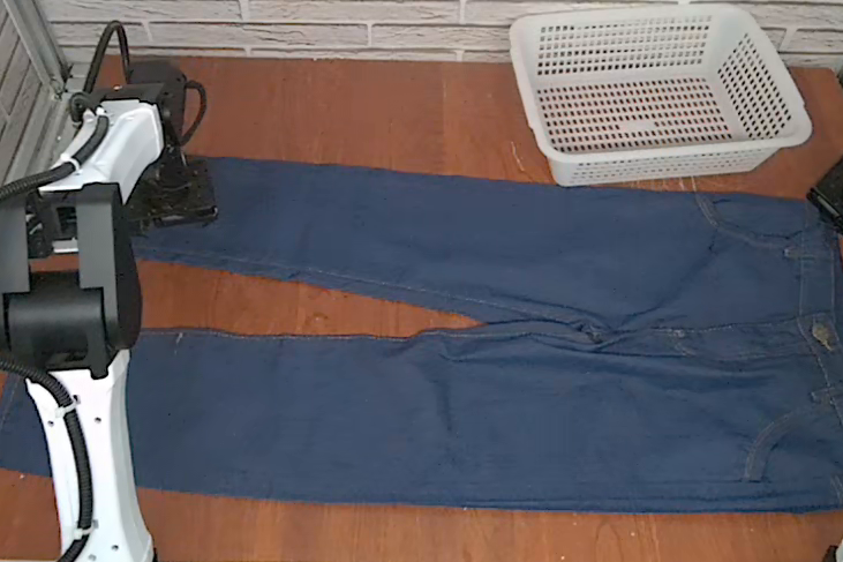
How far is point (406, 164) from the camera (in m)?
1.14
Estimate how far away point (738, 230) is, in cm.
106.2
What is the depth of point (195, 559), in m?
0.82
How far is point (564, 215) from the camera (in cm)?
109.6
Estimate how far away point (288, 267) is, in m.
1.02
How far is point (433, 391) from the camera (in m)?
0.92
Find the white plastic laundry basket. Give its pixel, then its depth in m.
(692, 91), 1.229 m
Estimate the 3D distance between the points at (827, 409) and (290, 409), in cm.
58.9
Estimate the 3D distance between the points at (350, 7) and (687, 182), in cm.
52.9
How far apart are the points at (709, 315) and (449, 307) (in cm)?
30.7
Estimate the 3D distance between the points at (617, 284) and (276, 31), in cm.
60.8
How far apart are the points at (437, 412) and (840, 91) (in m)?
0.81
